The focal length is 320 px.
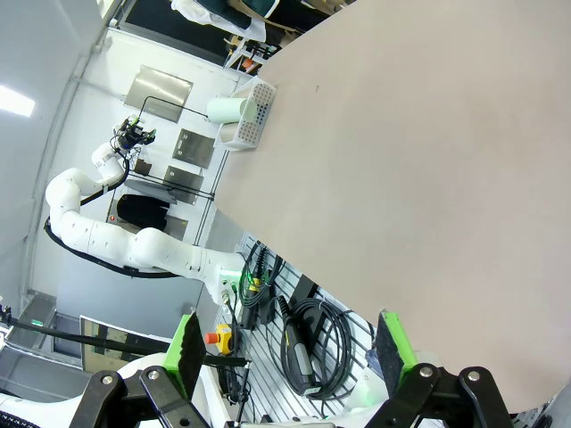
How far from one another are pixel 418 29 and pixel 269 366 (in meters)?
0.820

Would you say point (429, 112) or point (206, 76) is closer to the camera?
point (429, 112)

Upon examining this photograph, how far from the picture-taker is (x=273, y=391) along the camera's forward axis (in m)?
0.753

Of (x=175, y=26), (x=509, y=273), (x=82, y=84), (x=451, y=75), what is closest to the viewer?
(x=509, y=273)

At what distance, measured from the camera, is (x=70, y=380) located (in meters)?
2.663

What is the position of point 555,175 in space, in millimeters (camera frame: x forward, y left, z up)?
(205, -228, 42)

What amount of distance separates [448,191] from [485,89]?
12.5cm

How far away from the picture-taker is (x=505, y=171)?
253mm

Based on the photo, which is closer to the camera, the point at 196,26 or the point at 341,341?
the point at 341,341

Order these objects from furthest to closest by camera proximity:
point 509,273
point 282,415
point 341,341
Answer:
point 282,415 > point 341,341 > point 509,273

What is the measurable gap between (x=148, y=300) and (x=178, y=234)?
1.022 metres

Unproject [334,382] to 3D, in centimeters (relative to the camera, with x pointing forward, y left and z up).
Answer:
(56.8, -9.0, -30.1)

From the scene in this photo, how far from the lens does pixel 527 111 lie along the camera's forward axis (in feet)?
0.776

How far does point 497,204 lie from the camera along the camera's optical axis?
0.838 feet

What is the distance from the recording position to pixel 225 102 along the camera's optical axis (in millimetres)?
896

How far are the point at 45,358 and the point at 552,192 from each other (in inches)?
159.49

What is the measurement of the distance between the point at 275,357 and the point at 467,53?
0.769 m

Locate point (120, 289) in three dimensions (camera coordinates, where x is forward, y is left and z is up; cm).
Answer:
(387.8, 220.9, -85.8)

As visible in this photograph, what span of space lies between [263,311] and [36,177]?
3801 millimetres

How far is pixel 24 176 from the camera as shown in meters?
2.764

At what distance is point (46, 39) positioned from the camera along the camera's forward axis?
208.9cm

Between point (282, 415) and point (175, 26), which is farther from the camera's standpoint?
point (175, 26)

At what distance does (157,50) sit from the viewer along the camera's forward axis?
3.716m
